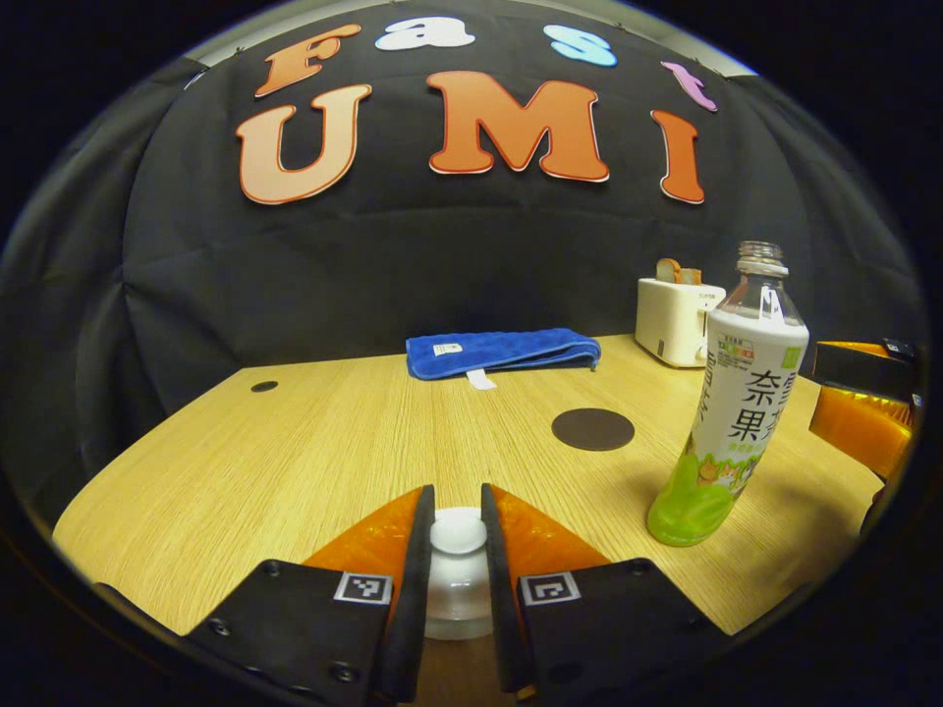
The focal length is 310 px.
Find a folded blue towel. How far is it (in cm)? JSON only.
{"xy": [502, 352], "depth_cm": 56.8}
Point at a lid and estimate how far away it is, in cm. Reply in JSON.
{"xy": [458, 533], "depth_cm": 10.5}
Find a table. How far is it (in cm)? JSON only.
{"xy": [315, 452], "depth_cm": 31.9}
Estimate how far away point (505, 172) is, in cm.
49.0
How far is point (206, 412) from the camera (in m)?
0.399
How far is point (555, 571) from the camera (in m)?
0.074
